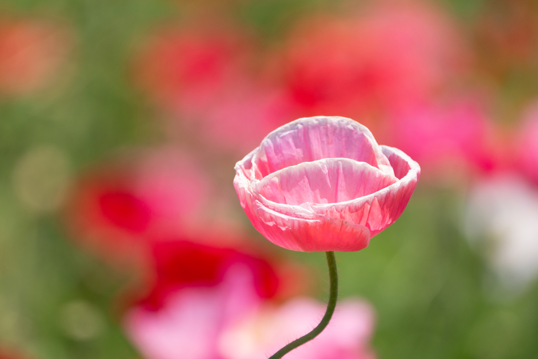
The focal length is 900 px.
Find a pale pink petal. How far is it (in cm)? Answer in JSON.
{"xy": [318, 144], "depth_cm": 28.5}
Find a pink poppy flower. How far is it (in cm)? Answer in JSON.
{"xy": [323, 184], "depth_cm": 27.2}
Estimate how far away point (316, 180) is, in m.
0.271
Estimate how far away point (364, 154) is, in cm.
28.1
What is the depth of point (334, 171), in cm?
27.0
